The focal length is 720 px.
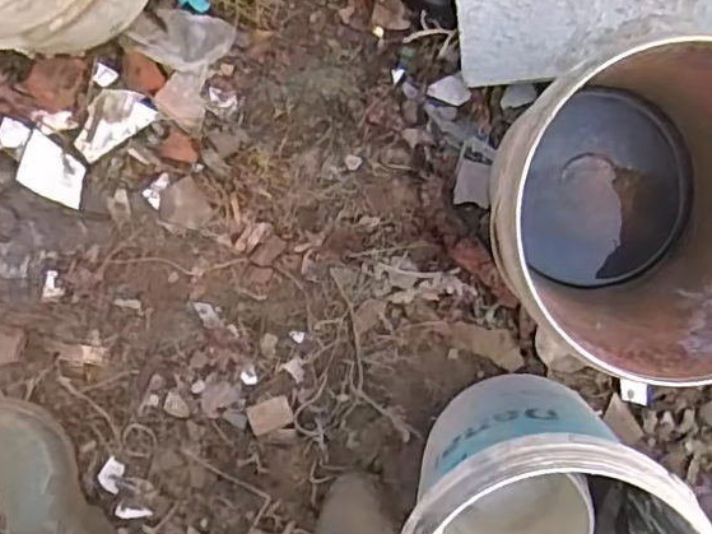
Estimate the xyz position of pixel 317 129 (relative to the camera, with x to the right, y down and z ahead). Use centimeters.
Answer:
(-4.8, -18.6, 97.9)

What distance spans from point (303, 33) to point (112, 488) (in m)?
0.660

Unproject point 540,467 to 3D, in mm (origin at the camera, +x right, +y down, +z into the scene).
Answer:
(164, 176, 632)

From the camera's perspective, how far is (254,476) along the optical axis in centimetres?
102.3

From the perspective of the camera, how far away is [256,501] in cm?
102.9

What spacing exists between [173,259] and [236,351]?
5.82 inches

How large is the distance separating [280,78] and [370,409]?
461 millimetres

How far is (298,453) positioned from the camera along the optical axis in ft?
3.329

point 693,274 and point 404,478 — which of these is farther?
point 404,478

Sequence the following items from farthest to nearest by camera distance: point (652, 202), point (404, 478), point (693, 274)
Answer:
1. point (404, 478)
2. point (652, 202)
3. point (693, 274)

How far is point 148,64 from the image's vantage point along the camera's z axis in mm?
973

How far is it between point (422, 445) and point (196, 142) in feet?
1.662

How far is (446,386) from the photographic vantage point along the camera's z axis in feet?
3.243

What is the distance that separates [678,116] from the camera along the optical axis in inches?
33.44

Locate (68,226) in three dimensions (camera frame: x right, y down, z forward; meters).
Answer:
(-0.374, -0.056, 1.013)

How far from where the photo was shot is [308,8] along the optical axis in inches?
38.05

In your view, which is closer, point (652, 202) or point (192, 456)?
point (652, 202)

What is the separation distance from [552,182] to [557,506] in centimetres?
42.1

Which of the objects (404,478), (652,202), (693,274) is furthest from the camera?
(404,478)

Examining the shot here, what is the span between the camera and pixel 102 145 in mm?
998

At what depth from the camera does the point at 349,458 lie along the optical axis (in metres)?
1.016

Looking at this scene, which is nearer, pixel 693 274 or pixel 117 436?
pixel 693 274

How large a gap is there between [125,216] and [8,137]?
0.591 ft
